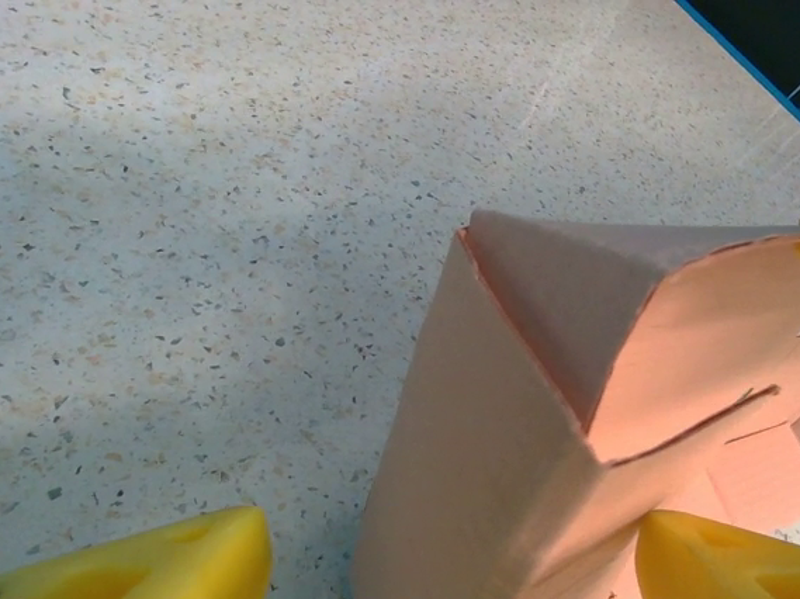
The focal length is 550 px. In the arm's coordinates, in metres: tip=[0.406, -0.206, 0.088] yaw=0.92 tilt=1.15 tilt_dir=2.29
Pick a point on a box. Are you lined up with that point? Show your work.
Box: at (529, 421)
Where the gripper would land if it went straight down: (451, 537)
Error right in the image ≈ -0.004 m
Error up in the image ≈ 0.004 m
Image right, in the arm's axes = (cos(yaw), sin(yaw)) = (cos(0.92), sin(0.92)) = (0.606, 0.796)
Image up, in the arm's axes = (-sin(yaw), cos(yaw)) = (-0.796, 0.606)
Move = error right * image right + error up * image up = -0.004 * (0.606, 0.796) + 0.004 * (-0.796, 0.606) = (-0.006, -0.001) m
Goal = tip + move = (0.406, -0.206) + (-0.006, -0.001) = (0.400, -0.207) m
Distance to move = sqrt((-0.006)^2 + (-0.001)^2) = 0.006 m
Lined up (within 0.02 m)? 0.006 < 0.02, so yes
